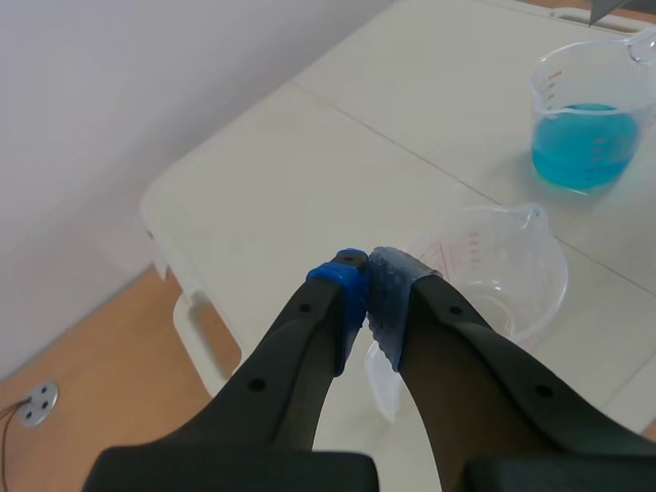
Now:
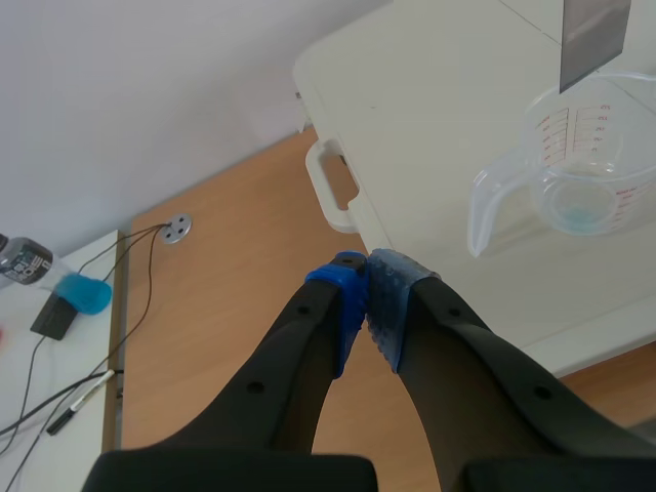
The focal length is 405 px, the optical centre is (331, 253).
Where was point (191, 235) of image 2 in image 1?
[58, 408]
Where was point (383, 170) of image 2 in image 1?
[264, 321]
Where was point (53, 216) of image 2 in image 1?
out of view
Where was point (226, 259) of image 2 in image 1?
[108, 430]
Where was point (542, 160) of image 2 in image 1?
hidden
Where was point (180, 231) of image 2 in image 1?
[45, 405]
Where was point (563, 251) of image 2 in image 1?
hidden
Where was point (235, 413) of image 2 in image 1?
on the gripper
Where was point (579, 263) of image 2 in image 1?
hidden
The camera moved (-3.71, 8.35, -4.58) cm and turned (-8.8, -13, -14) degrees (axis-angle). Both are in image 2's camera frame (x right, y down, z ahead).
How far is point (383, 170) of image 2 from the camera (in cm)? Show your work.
Same point in image 1: (264, 321)
Lens distortion: small
Without the rotation = (264, 321) rotated by (8.8, 13, 14) degrees = (349, 251)
Disparity in y = 251 − 170 = 81 px
Pixels from centre = 251 − 253 = -2 px
Depth = (focal length × move down − pixels from centre × move ahead) / disparity = (405 × 8.35 − (-2) × (-4.58)) / 81 = (3381.75 − 9.16) / 81 = 3372.59 / 81 = 41.6 cm
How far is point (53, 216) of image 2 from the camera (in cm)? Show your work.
Same point in image 1: out of view, so can't triangulate
Depth ≈ 83.8 cm
